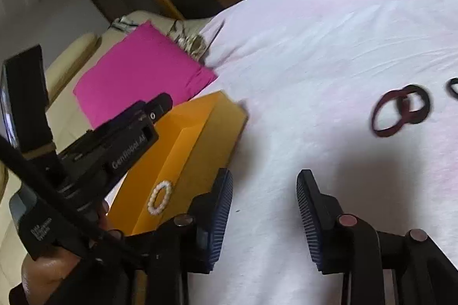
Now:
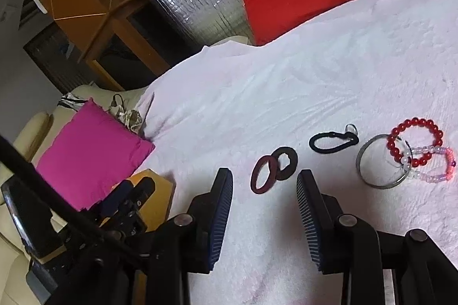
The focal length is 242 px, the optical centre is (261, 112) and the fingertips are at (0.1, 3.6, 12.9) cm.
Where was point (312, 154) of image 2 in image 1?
[449, 98]
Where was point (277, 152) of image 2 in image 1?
[406, 89]
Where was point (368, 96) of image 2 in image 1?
out of view
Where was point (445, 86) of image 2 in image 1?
out of view
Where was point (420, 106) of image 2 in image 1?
out of view
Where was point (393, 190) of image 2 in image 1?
out of view
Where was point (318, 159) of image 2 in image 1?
[457, 105]
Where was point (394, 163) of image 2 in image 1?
out of view
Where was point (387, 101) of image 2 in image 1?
out of view
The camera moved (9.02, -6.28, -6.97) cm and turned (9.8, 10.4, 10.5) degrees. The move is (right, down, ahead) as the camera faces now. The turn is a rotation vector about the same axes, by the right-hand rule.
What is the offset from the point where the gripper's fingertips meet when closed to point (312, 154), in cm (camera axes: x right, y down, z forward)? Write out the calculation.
In image 1: (449, 98)
Lens distortion: too large to triangulate
Estimated depth ≈ 30.1 cm
Right of the camera ≈ 6.5 cm
Down from the camera ≈ 5.4 cm
Offset = (right, down, depth) - fingertips = (6.5, 5.4, 30.1) - (0.1, 3.6, 12.9) = (6.4, 1.8, 17.2) cm
Would the fingertips close on that exact spot? no
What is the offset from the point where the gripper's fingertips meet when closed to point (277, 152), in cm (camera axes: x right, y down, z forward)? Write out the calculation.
In image 1: (406, 89)
Lens distortion: too large to triangulate
Estimated depth ≈ 33.6 cm
Right of the camera = (x - centre x) · depth / focal length = (277 - 261) · 33.6 / 242 = 2.2 cm
Down from the camera = (y - centre y) · depth / focal length = (152 - 112) · 33.6 / 242 = 5.6 cm
Offset = (right, down, depth) - fingertips = (2.2, 5.6, 33.6) - (0.1, 3.6, 12.9) = (2.1, 2.0, 20.7) cm
Would the fingertips close on that exact spot? no
